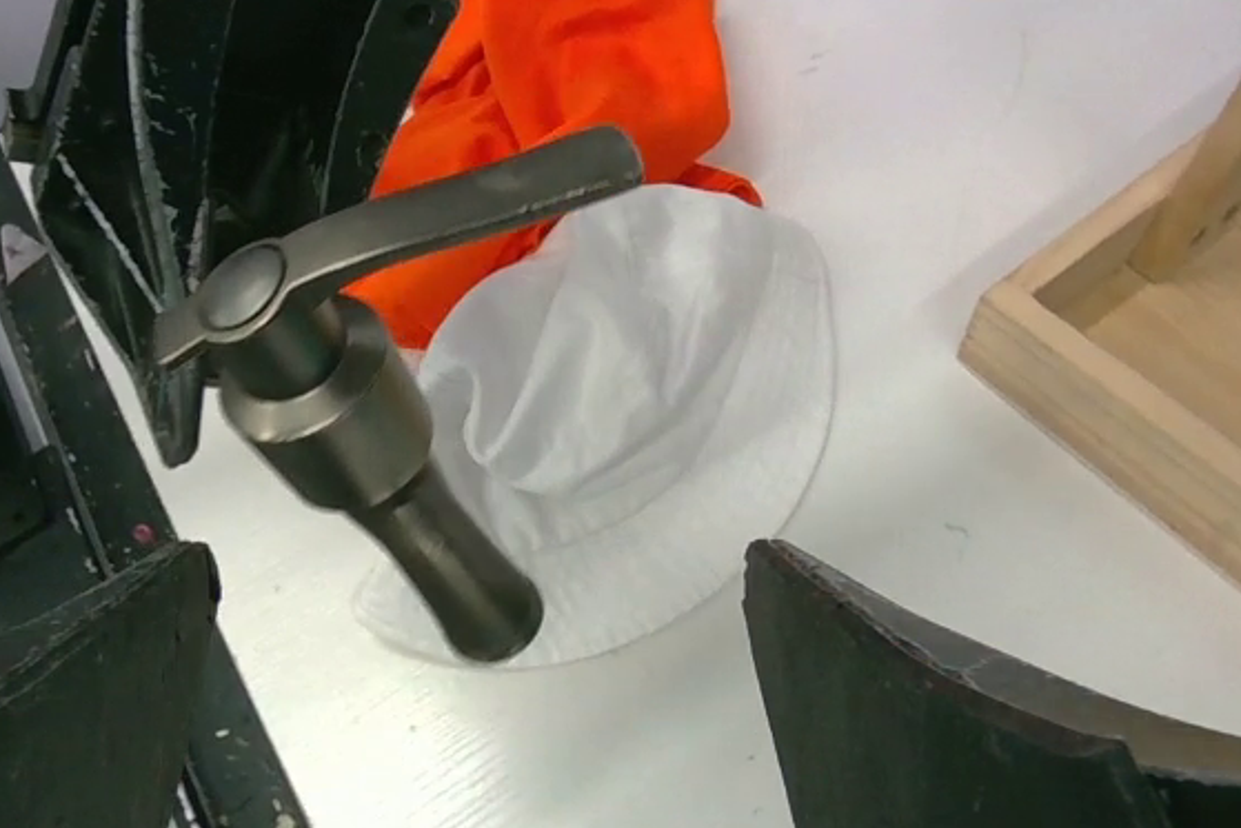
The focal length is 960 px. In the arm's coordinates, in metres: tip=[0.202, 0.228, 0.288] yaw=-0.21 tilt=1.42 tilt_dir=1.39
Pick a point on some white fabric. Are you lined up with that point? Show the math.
White fabric: at (624, 369)
Going straight down, the gripper lands at: (499, 607)
Offset right in the picture ≈ 0.024 m
Offset up in the picture ≈ 0.173 m
Picture right, in the arm's axes = (cos(yaw), sin(yaw)) = (cos(-0.21), sin(-0.21)) = (0.978, -0.208)
Picture up, in the arm's axes = (-sin(yaw), cos(yaw)) = (0.208, 0.978)
Move = offset right · picture right + offset up · picture up = 0.024 · (0.978, -0.208) + 0.173 · (0.208, 0.978) = (0.059, 0.164) m
Target = tip + move = (0.202, 0.228) + (0.059, 0.164) = (0.261, 0.392) m
Distance to move = √(0.059² + 0.164²) = 0.174 m
Lined up (within 0.02 m)? 0.174 ≥ 0.02, so no
